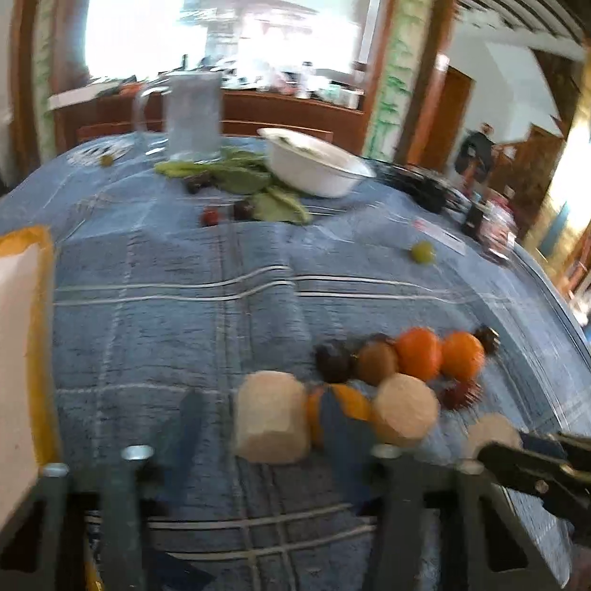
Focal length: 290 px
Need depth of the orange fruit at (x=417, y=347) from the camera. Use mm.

150 mm.

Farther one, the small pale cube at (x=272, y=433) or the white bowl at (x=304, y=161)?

The white bowl.

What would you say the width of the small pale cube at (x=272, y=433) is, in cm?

2.9 cm.

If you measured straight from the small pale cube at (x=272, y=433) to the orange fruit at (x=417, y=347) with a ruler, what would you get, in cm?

10.0 cm.

